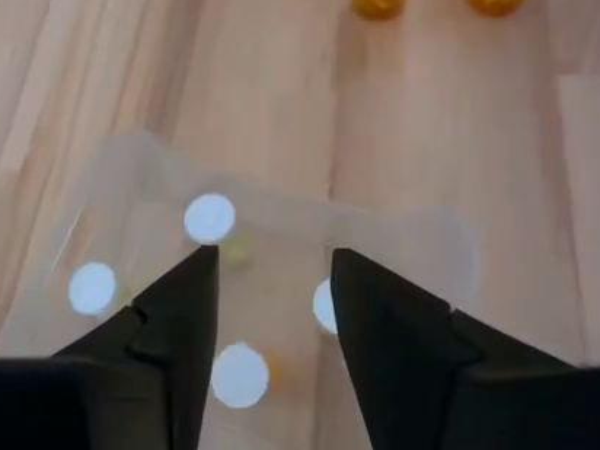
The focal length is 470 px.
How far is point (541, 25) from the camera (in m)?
0.324
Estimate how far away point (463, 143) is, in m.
0.304
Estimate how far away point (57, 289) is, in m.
0.317
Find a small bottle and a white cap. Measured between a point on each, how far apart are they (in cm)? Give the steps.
Small bottle: pixel (376, 6), depth ≈ 33.9 cm
White cap: pixel (241, 369), depth ≈ 21.7 cm
Difference in the image plane ≈ 23.7 cm
Depth difference = 33.9 - 21.7 = 12.2 cm
Total distance = √(difference in the image plane² + depth difference²) = √(23.7² + 12.2²) = 26.7 cm
